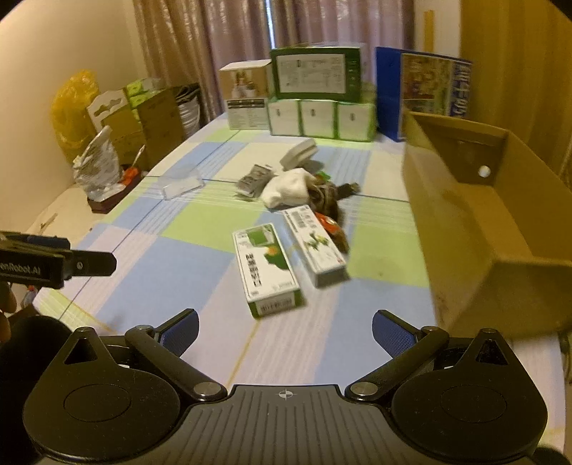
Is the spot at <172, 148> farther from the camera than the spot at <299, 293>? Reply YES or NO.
YES

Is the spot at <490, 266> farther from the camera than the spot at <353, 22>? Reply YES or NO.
NO

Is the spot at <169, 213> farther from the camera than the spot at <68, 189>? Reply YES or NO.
NO

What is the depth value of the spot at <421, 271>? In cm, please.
30.5 cm

